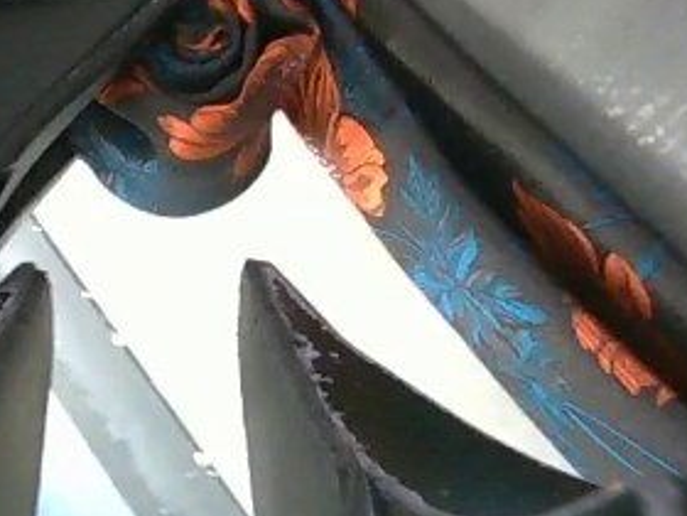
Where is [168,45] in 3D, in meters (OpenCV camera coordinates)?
(-0.029, -0.036, 0.158)

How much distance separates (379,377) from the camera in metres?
0.103

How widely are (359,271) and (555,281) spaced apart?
0.210 ft

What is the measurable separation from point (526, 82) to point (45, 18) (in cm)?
7.5

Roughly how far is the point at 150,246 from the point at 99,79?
0.505ft

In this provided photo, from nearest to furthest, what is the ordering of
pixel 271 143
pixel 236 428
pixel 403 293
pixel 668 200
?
pixel 668 200, pixel 271 143, pixel 403 293, pixel 236 428

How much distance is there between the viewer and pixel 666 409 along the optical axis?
14.9 cm

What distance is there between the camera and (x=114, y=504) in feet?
1.540

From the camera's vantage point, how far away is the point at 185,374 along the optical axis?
12.88 inches

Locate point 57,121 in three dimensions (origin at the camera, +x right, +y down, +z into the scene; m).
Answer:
(-0.042, -0.020, 0.138)

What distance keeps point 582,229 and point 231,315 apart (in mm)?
142

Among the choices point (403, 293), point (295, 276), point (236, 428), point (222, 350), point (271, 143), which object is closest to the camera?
point (271, 143)

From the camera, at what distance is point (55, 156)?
172 mm

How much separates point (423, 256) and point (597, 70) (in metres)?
0.045

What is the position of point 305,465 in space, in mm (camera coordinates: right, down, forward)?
(-4, 18, 88)

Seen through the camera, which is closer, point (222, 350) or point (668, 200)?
point (668, 200)

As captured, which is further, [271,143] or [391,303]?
[391,303]

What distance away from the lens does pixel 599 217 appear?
149mm

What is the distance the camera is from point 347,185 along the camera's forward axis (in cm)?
18.0

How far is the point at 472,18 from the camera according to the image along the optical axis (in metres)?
0.153

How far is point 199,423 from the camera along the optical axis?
13.41 inches

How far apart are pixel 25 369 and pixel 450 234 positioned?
0.078 meters
